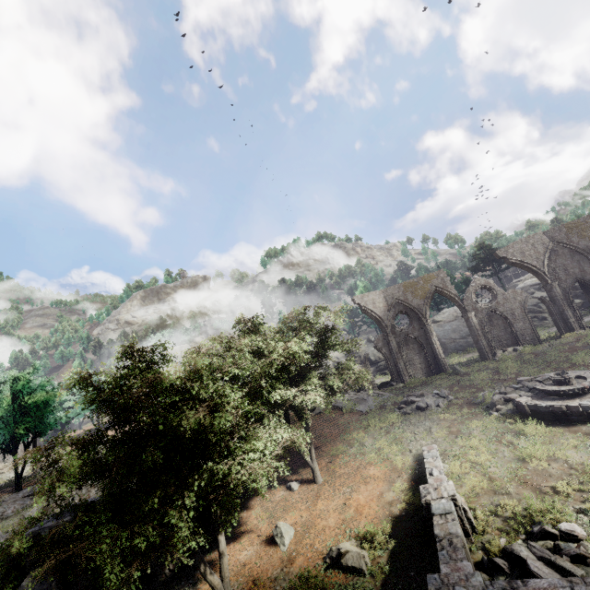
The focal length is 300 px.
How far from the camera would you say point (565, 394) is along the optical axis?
53.1 feet

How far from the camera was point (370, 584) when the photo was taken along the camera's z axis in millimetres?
10094

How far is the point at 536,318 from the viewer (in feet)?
128

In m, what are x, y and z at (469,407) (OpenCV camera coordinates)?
(11.81, 7.57, 19.94)

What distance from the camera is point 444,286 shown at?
30.1 m

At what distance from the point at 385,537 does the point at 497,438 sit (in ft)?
27.9

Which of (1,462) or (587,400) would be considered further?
(1,462)

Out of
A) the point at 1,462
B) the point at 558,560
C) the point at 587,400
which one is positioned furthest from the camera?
the point at 1,462

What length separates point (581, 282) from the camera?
2752cm

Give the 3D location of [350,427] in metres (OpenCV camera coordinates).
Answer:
(4.25, 10.09, 22.50)

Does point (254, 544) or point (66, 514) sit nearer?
point (66, 514)

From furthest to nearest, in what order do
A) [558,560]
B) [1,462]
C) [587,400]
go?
[1,462] → [587,400] → [558,560]

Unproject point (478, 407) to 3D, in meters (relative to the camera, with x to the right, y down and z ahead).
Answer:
(12.11, 7.43, 19.42)

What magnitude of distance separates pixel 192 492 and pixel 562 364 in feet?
84.3

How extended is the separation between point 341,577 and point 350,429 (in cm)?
1182

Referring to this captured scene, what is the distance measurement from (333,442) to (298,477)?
410 centimetres

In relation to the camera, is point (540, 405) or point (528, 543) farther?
point (540, 405)

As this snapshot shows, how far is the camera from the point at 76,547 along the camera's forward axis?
296 inches

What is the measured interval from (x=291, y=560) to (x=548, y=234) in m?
34.3

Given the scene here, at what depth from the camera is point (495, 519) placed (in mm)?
11008

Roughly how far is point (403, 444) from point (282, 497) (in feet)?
25.3

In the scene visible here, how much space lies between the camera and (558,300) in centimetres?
2764

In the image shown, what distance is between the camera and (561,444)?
44.1 ft
